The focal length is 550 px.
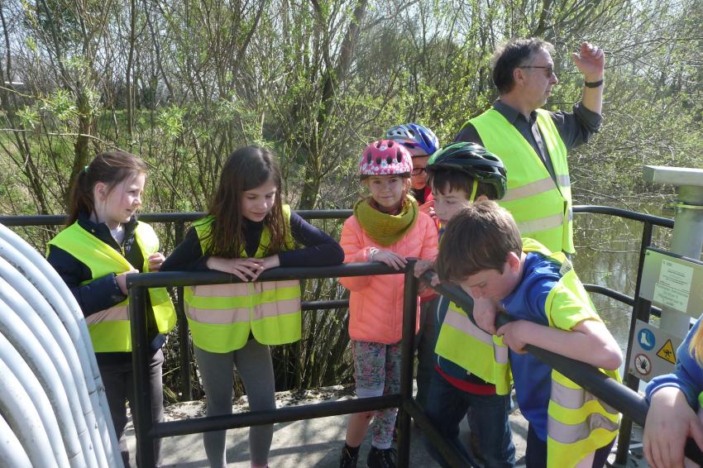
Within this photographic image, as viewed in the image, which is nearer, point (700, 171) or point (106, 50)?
point (700, 171)

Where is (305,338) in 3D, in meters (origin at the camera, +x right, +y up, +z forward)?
(-0.41, -0.93, 4.92)

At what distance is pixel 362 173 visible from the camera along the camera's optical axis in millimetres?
2438

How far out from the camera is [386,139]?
284 cm

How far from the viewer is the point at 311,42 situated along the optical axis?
15.4ft

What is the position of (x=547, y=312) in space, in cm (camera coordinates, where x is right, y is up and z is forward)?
(49, -20, 138)

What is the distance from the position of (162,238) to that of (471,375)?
3.64 m

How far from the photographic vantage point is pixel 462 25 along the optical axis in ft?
18.6

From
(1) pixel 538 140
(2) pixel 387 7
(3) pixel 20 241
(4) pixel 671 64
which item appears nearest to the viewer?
(3) pixel 20 241

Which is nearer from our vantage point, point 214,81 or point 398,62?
point 214,81

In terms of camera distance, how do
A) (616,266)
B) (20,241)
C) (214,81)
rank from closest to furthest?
(20,241), (214,81), (616,266)

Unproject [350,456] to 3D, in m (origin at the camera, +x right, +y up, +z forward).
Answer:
(-0.01, -1.03, 2.55)

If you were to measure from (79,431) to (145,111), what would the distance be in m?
4.19

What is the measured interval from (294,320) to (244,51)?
10.0ft

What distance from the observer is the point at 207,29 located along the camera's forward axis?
14.5 ft

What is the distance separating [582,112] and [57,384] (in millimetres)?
2611

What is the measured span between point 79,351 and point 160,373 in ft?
2.97

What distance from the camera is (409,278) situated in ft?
6.36

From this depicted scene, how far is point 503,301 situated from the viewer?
157 centimetres

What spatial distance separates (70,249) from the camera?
6.68ft

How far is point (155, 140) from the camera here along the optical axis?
4.89m

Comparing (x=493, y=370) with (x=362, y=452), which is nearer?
(x=493, y=370)

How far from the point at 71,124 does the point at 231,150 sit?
1.30m
